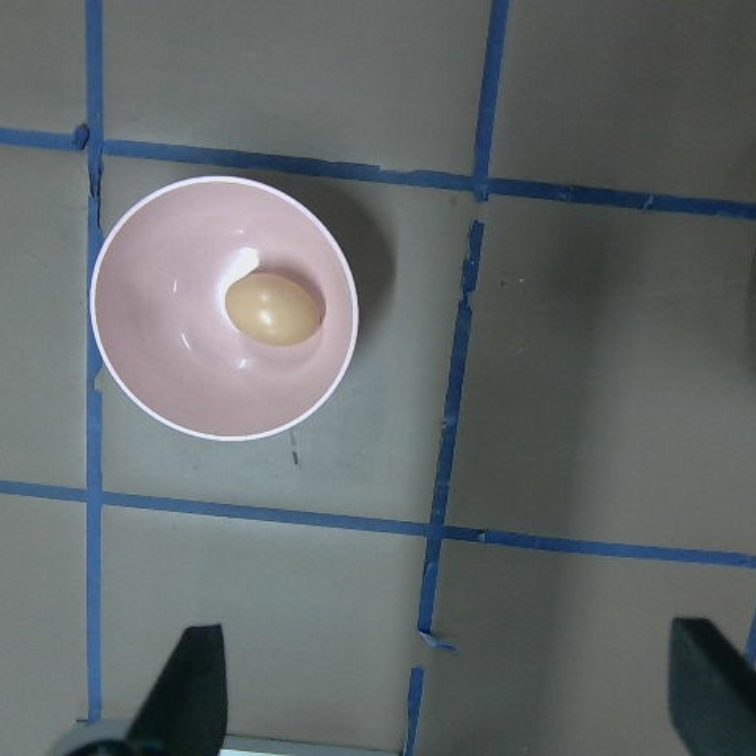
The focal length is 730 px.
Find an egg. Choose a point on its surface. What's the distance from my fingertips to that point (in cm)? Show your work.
Where the fingertips would meet: at (442, 642), depth: about 16.0 cm
Egg: at (271, 307), depth: about 43.5 cm
Ahead = object depth - fingertip depth = 43.5 - 16.0 = 27.5 cm
Right of the fingertips: about -8.0 cm
Down from the fingertips: about -10.1 cm
Distance = sqrt(ahead^2 + right^2 + down^2) = sqrt(27.5^2 + (-8.0)^2 + (-10.1)^2) = 30.4 cm
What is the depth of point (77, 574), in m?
0.528
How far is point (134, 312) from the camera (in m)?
0.436
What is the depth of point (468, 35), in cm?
43.0
